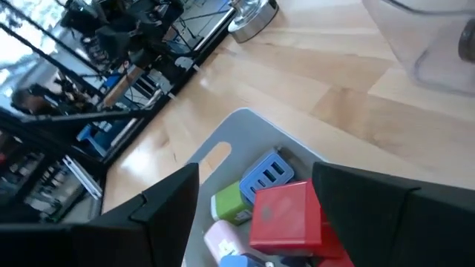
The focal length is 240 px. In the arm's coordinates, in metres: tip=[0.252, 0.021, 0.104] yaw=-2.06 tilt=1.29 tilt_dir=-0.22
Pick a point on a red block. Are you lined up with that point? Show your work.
Red block: pixel (286, 215)
Spot straight below the gripper: (365, 253)
Gap right in the image ≈ -0.025 m
Gap up in the image ≈ 0.014 m
Image right, in the arm's axes = (cos(yaw), sin(yaw)) = (cos(-2.06), sin(-2.06)) = (-0.470, -0.883)
Image up, in the arm's axes = (-sin(yaw), cos(yaw)) = (0.883, -0.470)
Move = gap right · image right + gap up · image up = -0.025 · (-0.470, -0.883) + 0.014 · (0.883, -0.470) = (0.024, 0.015) m
Goal = tip + move = (0.252, 0.021) + (0.024, 0.015) = (0.276, 0.036) m
Distance to move = √(0.024² + 0.015²) = 0.028 m
Lined up (within 0.02 m)? 0.028 ≥ 0.02, so no
